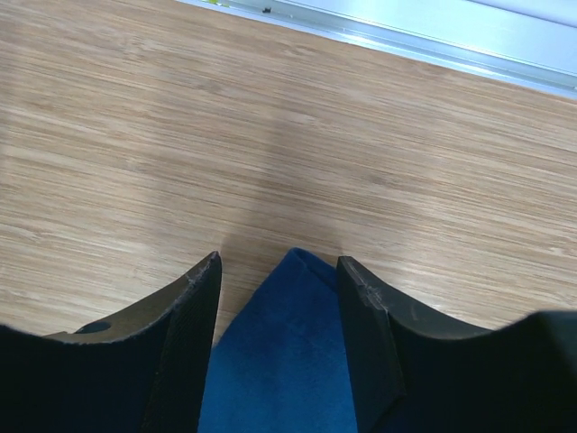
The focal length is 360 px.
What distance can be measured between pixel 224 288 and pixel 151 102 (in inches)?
3.37

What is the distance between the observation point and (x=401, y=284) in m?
0.156

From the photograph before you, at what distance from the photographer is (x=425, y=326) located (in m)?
0.075

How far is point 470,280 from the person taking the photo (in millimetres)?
156

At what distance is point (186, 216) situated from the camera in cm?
15.3

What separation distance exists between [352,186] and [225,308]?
0.077 m

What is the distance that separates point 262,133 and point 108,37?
3.01 inches

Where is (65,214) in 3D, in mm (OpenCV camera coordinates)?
(-97, -2, 153)

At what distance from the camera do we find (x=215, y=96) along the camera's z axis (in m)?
0.150

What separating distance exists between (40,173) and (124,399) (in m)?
0.131

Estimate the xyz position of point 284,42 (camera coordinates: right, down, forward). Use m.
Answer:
(-0.002, -0.074, 0.148)

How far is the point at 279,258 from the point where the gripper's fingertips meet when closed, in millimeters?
5

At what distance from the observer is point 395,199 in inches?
6.03

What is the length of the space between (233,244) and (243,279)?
1.6cm

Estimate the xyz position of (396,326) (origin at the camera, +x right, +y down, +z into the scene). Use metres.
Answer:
(0.023, 0.023, 0.076)

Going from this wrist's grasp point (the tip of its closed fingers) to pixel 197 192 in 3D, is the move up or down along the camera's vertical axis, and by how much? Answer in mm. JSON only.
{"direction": "up", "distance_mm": 29}

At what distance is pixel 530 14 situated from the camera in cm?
15.7

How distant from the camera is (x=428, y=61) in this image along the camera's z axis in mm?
157

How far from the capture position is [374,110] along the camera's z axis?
15.0 centimetres

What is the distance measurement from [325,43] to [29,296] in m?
0.170

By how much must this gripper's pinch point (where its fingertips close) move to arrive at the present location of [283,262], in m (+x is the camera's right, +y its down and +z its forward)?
(0.001, 0.001, 0.005)

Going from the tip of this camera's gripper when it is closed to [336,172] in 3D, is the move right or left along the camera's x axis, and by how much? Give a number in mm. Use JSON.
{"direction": "right", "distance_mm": 24}
